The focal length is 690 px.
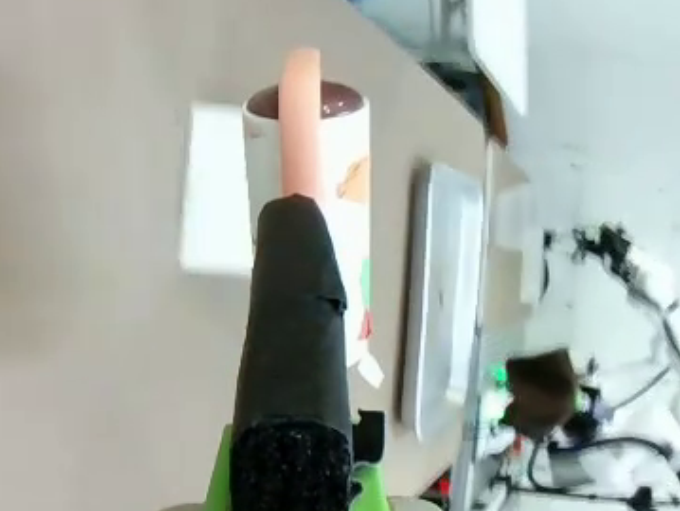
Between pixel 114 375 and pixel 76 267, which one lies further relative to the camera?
pixel 114 375

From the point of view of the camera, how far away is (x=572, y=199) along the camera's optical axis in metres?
3.775

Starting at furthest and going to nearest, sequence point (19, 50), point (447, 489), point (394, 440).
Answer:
point (447, 489)
point (394, 440)
point (19, 50)

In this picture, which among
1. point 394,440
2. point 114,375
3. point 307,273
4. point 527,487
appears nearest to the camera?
point 307,273

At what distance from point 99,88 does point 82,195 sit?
0.193 feet

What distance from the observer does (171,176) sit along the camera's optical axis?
0.404m

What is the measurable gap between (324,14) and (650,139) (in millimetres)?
3475

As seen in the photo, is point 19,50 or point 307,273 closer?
point 307,273

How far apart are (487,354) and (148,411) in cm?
200.3

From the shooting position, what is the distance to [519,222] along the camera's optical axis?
230.2 cm

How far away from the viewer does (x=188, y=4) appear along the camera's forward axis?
40.5 cm

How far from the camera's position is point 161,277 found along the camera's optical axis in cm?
40.3

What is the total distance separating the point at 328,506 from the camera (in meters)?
0.104

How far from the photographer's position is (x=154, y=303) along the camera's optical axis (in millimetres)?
397

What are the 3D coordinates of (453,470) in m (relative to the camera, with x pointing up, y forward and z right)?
(-0.706, 2.189, 0.388)

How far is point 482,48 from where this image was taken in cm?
121.9

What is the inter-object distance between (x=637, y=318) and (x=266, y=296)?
3763 millimetres

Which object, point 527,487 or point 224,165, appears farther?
point 527,487

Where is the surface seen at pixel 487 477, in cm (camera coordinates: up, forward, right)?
(-82.7, 245.8, 56.9)

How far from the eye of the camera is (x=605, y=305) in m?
3.583

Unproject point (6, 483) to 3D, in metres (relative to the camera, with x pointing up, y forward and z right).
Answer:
(-0.114, 0.296, -0.160)

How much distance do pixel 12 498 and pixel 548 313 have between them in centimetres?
368.1

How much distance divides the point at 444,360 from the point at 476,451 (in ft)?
4.173
